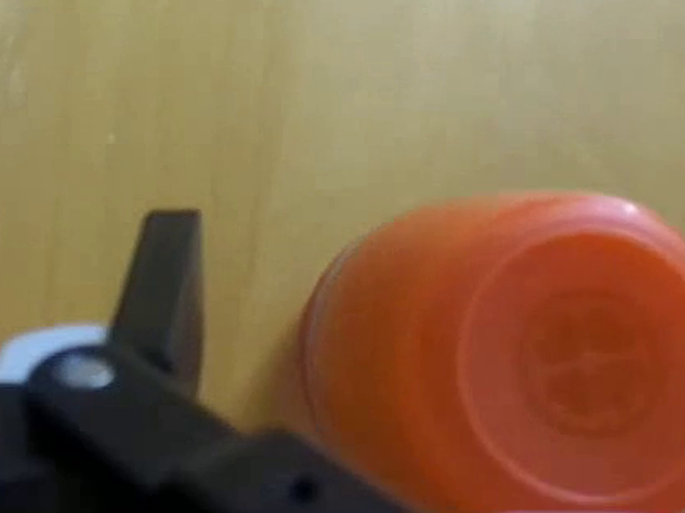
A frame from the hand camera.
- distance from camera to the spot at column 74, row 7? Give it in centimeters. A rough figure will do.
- 31 centimeters
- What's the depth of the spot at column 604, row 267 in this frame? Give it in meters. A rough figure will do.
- 0.20 meters
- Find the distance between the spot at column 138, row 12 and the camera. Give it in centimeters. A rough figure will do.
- 31 centimeters
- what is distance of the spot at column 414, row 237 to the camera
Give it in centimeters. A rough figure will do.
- 23 centimeters
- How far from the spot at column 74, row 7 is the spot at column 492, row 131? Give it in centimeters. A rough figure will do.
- 12 centimeters
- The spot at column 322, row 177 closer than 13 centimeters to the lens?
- no
